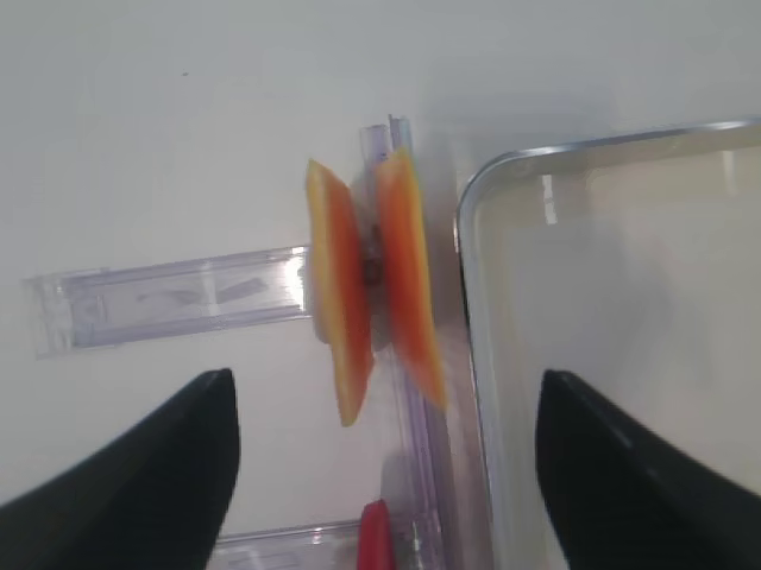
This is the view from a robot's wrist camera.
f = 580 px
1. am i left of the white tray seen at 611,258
yes
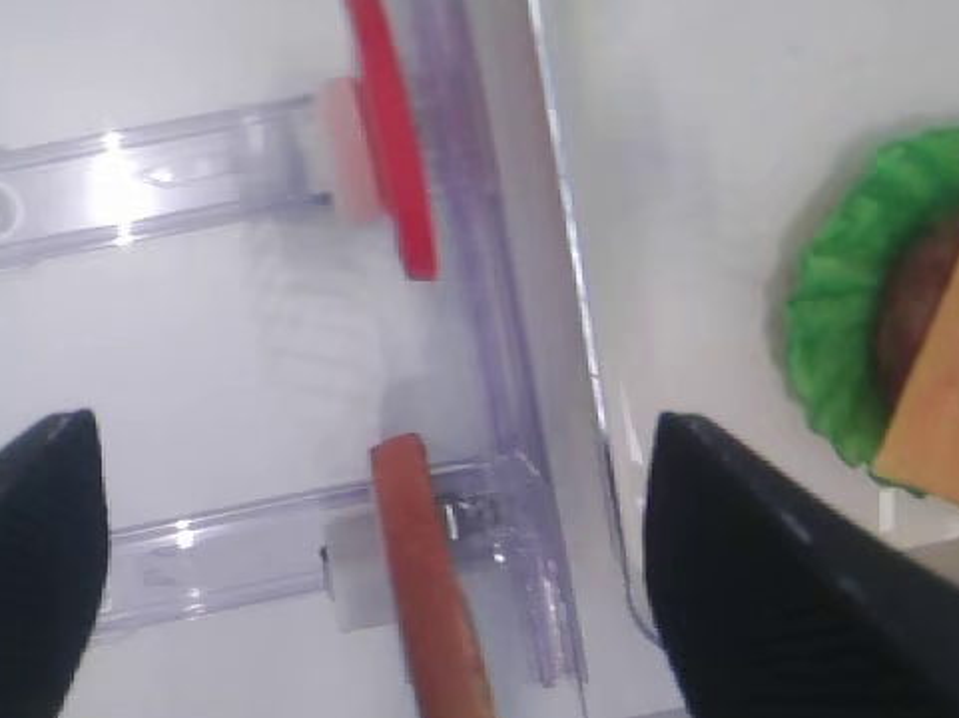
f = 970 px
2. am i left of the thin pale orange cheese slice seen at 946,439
yes
